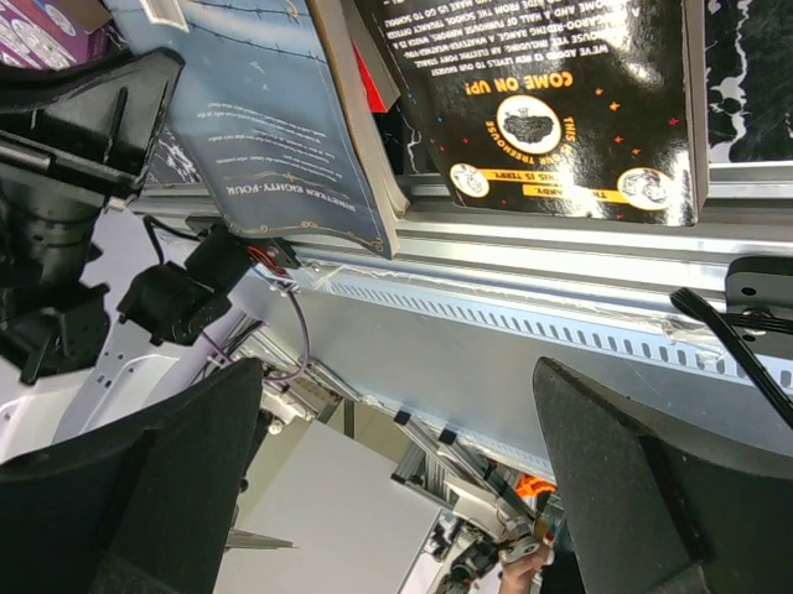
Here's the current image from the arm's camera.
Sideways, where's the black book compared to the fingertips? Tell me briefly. 6.4 centimeters to the right.
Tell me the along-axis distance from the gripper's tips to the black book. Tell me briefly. Close to 10.3 centimeters.
